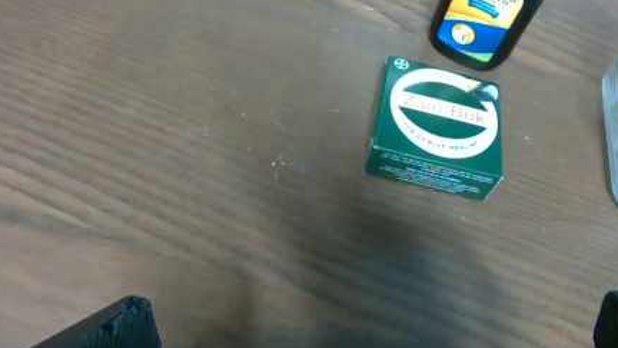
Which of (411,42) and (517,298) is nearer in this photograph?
(517,298)

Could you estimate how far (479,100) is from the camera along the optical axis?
0.754 feet

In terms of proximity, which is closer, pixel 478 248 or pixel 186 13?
pixel 478 248

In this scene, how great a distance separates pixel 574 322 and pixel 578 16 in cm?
23.0

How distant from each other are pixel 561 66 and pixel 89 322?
303 mm

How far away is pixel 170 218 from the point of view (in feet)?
0.70

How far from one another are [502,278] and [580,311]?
39 millimetres

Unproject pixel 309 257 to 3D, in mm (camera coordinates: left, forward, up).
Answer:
(-1, 210, -37)

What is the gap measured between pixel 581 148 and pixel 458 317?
0.435ft

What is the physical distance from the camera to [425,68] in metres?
0.24

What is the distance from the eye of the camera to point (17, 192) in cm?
21.5

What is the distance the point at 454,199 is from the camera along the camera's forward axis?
9.05 inches

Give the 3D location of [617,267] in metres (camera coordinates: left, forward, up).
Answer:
(-0.155, 0.218, -0.047)

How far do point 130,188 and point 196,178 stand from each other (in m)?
0.03

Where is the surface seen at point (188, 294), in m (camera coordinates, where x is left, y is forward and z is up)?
(0.048, 0.199, -0.049)

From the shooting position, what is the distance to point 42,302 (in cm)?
19.3

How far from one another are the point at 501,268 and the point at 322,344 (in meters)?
0.09

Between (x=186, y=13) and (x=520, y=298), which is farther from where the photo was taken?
(x=186, y=13)

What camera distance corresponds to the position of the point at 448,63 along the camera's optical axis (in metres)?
0.28

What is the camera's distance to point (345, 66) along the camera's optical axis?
26.9cm

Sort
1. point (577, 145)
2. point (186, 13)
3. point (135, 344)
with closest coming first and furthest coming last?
point (135, 344) → point (577, 145) → point (186, 13)

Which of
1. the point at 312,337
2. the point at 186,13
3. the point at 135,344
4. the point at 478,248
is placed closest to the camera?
the point at 135,344

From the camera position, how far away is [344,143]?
0.24 m
